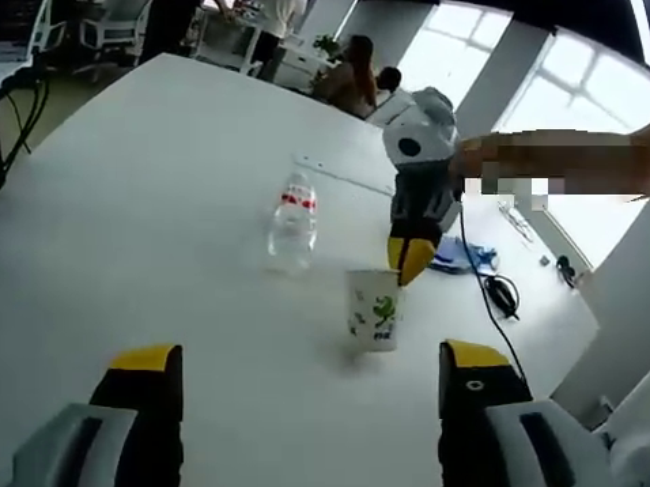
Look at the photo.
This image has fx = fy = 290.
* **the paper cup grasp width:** 5.0 cm.
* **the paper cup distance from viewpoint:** 26.1 cm.
